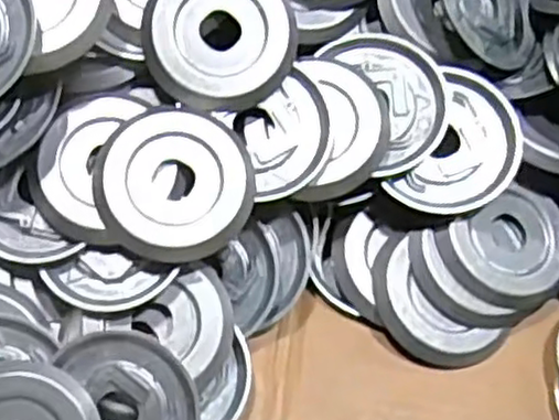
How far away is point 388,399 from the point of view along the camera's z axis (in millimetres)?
441

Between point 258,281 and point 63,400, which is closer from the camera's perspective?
point 63,400

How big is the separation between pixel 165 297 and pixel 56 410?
0.268 feet

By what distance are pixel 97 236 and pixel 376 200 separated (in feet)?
0.526

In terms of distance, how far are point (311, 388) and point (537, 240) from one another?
158 mm

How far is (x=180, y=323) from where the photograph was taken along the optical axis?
16.29 inches

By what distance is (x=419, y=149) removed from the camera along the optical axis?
1.498ft

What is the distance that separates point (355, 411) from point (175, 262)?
0.131m

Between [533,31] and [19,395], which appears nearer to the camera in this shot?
[19,395]

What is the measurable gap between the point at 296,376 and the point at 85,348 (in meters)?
0.121

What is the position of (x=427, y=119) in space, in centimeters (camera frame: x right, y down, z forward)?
(8.3, -5.1, 45.9)

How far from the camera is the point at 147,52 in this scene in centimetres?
43.1

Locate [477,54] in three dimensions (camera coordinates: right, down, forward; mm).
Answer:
(114, -90, 470)

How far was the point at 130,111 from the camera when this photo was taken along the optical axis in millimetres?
431

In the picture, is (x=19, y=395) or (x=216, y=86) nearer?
(x=19, y=395)

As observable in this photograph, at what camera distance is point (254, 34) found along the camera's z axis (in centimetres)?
43.8

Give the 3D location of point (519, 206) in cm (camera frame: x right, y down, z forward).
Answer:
(13.9, -0.2, 47.5)

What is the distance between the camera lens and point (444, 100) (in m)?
0.465

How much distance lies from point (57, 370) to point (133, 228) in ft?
0.274

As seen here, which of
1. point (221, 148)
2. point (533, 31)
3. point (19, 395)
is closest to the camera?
point (19, 395)

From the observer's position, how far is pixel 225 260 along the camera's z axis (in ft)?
1.451

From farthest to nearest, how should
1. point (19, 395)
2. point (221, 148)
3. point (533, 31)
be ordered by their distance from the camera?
point (533, 31) → point (221, 148) → point (19, 395)

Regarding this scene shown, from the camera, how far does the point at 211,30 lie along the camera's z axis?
1.437 ft
